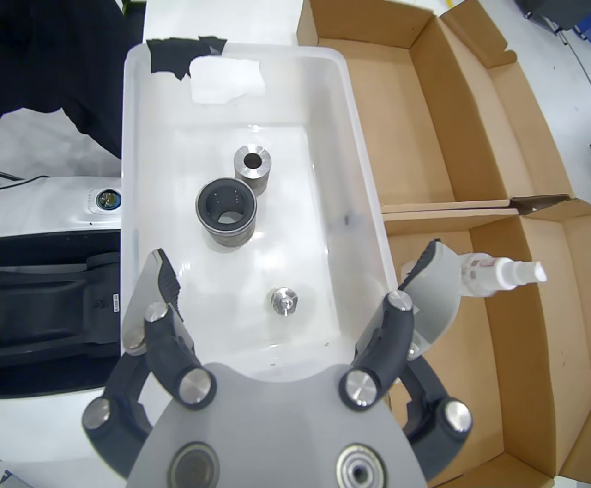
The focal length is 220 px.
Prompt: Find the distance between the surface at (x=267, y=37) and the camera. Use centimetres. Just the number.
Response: 32.6

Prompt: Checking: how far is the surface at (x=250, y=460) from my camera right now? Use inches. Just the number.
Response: 1.8

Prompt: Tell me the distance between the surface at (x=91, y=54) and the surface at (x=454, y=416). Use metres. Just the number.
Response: 0.595

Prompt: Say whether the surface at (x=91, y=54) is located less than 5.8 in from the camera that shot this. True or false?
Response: false

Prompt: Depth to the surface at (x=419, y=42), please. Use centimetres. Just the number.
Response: 33.9

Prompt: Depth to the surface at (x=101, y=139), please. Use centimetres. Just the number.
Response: 50.7

